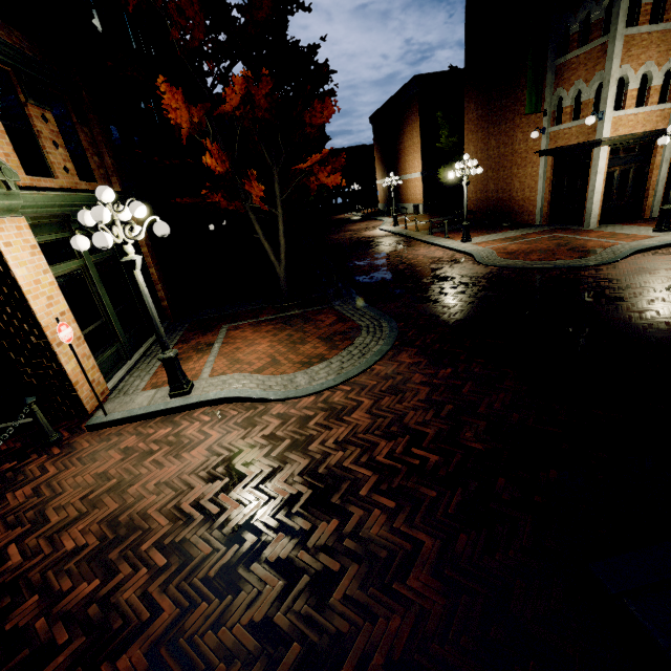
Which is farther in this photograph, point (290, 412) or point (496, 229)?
point (496, 229)

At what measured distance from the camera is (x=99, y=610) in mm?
3154

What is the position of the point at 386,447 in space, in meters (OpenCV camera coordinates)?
(0.69, 1.51, 4.53)

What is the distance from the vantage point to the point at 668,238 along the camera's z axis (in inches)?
438

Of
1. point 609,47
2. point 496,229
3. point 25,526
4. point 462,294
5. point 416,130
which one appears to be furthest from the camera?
point 416,130

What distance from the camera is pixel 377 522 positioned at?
3539 millimetres

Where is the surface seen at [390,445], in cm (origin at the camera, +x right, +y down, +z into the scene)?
(75, 149, 455)

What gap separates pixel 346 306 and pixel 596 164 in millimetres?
12311

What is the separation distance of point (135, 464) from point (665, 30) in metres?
20.9

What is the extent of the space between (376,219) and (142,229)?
99.8 ft

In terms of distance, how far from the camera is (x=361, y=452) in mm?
4512

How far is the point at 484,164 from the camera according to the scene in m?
20.5

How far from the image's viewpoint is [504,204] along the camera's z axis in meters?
19.4

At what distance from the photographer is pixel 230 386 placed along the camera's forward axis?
254 inches

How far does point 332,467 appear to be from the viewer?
4.35m

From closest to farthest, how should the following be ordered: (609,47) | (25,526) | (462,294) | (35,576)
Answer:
(35,576), (25,526), (462,294), (609,47)

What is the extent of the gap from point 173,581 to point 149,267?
30.8ft

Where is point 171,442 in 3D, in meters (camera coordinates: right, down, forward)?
(-2.61, 1.71, 5.34)

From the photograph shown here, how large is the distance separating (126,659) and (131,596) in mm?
554

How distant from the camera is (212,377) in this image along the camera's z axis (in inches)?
271

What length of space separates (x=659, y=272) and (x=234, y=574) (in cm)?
1179

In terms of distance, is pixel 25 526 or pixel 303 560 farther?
pixel 25 526

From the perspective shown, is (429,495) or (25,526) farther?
(25,526)
